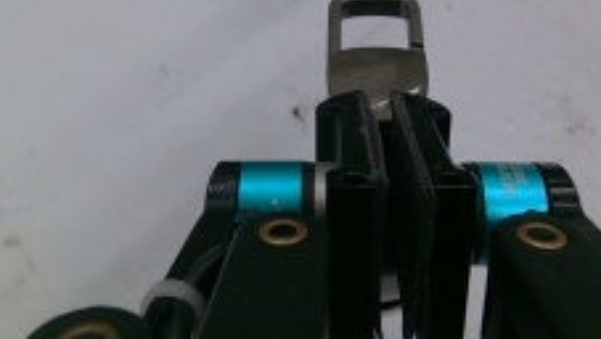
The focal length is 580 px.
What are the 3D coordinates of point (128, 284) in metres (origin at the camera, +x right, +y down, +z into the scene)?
(-0.061, 0.041, 0.212)

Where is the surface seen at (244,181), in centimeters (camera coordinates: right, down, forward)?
(-0.8, 0.2, 8.8)

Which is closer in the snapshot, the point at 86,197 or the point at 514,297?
the point at 514,297

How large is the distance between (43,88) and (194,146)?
67mm

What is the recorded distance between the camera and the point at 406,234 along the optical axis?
87 mm

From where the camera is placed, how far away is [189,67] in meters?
0.24

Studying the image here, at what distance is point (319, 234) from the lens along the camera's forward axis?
0.236 ft

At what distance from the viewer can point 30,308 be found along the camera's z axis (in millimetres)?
209

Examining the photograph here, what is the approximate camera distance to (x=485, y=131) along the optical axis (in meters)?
0.23

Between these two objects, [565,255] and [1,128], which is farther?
[1,128]

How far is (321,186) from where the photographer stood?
85 millimetres

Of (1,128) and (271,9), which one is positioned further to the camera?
(271,9)

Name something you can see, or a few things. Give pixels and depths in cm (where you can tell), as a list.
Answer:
- small metal clasp (374, 46)
- white mat (27, 62): 23.7 cm

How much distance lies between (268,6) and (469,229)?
191 mm

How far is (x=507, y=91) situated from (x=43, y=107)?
191 mm

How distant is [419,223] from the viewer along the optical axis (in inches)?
3.23

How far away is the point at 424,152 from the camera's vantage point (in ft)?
0.29
